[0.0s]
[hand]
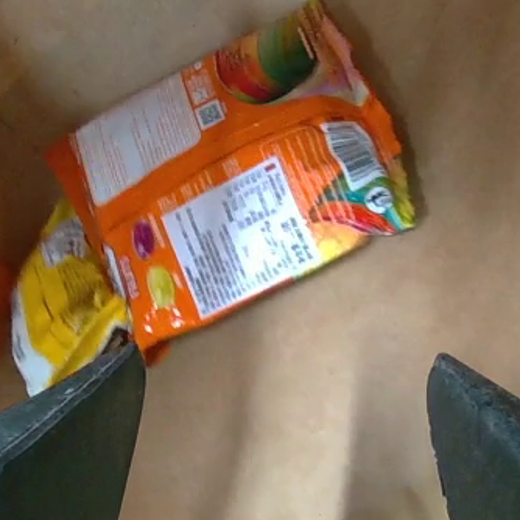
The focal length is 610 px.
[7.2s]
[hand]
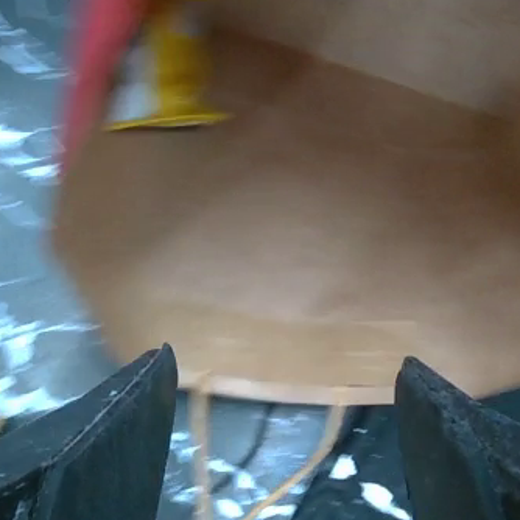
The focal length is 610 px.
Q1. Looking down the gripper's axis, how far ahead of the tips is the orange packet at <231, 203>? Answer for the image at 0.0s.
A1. 4.7 inches

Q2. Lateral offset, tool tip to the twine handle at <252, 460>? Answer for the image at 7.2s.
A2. left 0.8 inches

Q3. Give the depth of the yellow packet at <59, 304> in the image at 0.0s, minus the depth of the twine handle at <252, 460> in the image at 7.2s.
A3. -3.8 inches

